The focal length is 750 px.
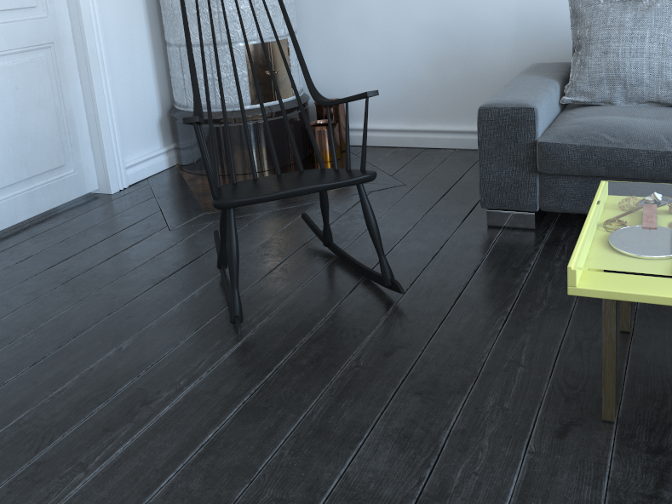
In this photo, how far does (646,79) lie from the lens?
282cm

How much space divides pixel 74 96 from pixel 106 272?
3.90ft

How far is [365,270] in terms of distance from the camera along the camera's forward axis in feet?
8.33

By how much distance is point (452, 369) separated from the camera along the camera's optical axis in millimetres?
1986

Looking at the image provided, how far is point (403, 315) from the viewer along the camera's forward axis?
2.29m

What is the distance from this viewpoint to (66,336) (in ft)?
7.77

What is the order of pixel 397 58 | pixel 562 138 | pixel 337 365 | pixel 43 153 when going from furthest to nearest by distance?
pixel 397 58 > pixel 43 153 > pixel 562 138 > pixel 337 365

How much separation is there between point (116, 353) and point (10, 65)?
5.47ft

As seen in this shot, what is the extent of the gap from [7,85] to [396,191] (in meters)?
1.76

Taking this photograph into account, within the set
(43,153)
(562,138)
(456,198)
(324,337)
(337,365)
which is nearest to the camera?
(337,365)

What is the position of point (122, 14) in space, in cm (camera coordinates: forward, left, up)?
(371, 108, 119)

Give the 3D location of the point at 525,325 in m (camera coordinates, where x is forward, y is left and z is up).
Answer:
(2.16, -0.54, -0.21)

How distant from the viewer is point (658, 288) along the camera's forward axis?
1.51m

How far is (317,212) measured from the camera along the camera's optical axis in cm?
324

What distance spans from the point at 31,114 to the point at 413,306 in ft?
6.76

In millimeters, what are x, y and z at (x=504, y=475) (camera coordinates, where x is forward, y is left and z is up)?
(1598, -346, -453)

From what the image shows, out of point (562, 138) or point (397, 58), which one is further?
point (397, 58)

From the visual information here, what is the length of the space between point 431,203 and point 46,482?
1.94 meters

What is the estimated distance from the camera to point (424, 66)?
393 centimetres

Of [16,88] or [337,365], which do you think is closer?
[337,365]

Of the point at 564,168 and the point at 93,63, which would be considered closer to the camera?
the point at 564,168

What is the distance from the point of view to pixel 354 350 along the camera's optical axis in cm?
213

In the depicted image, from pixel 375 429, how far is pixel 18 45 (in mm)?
2456
